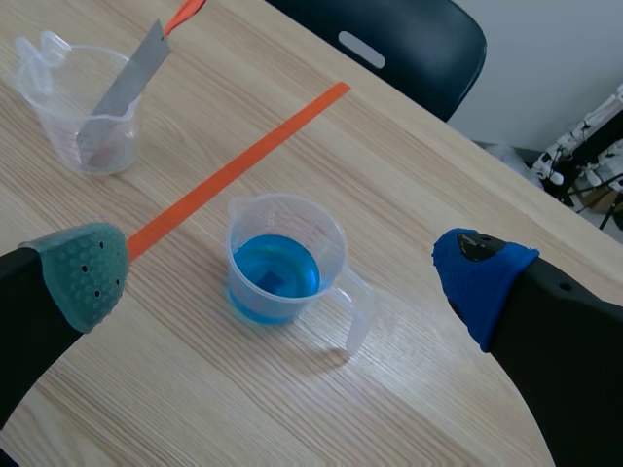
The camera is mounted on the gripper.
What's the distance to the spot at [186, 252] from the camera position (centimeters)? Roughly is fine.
36 cm

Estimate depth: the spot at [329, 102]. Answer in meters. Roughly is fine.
0.53 m

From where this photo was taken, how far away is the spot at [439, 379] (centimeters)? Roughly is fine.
37 cm

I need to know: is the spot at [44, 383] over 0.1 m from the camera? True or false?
true

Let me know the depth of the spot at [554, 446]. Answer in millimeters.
75 mm

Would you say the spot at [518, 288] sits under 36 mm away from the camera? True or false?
false

